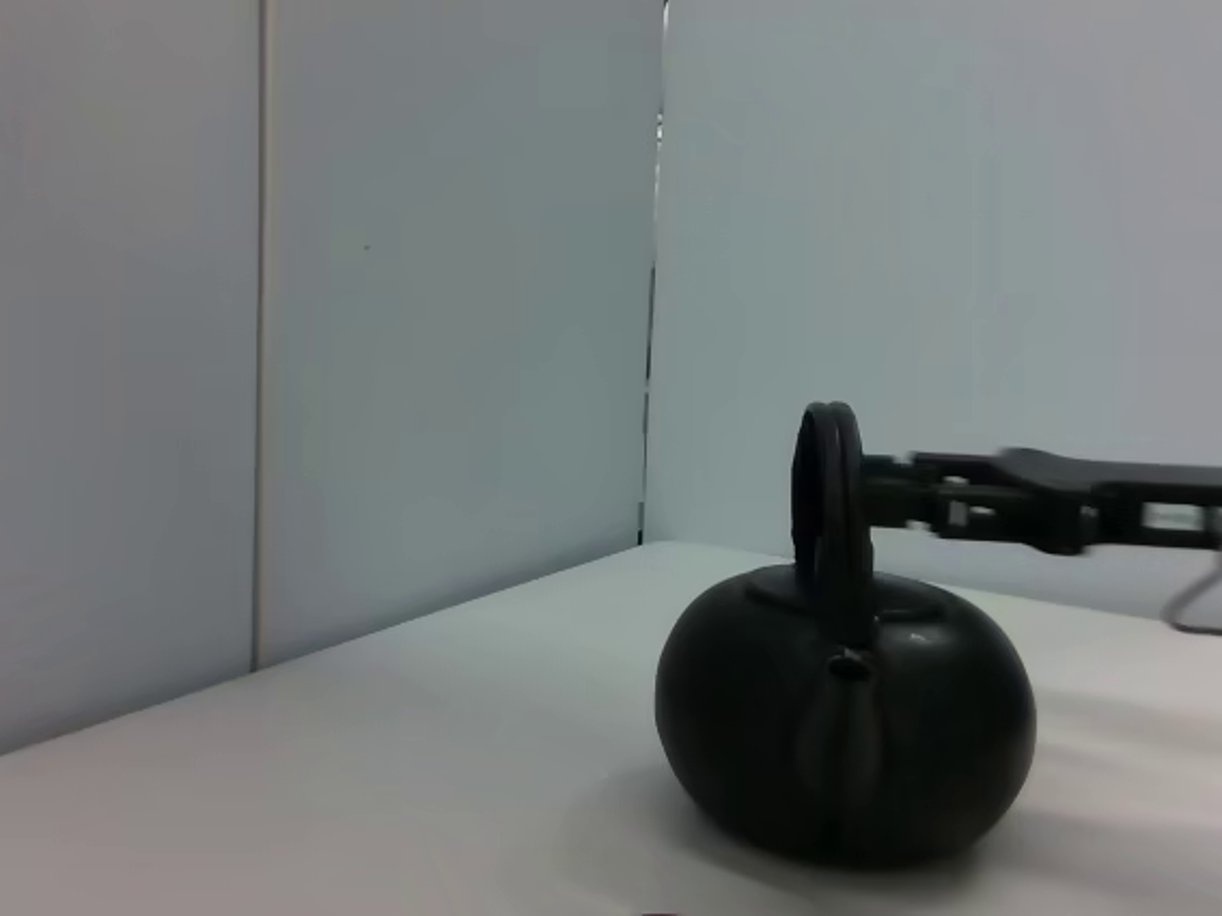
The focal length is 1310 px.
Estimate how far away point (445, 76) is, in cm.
70.9
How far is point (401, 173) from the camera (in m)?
0.686
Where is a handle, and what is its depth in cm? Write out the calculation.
Pixel: (832, 554)
Opposite edges: (822, 403), (839, 644)
Span in the image = √((839 - 822)² + (644 - 403)²) = 242 px
Physical span ≈ 8.0 cm
Depth = focal length · physical span / span in the image = 1310 · 8.0 / 242 = 43.3 cm
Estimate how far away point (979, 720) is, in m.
0.404
